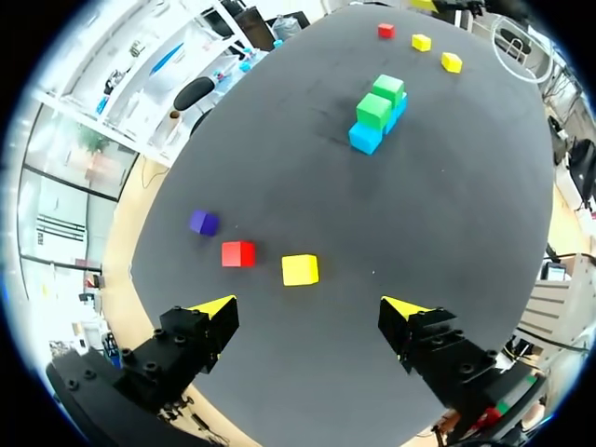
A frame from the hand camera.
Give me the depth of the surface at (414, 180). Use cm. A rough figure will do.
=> 20
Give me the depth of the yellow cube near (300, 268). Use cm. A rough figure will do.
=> 19
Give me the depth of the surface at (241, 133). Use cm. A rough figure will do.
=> 30
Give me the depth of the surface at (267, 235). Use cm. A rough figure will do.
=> 24
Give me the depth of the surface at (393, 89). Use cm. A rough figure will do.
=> 17
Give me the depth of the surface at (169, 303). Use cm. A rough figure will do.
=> 29
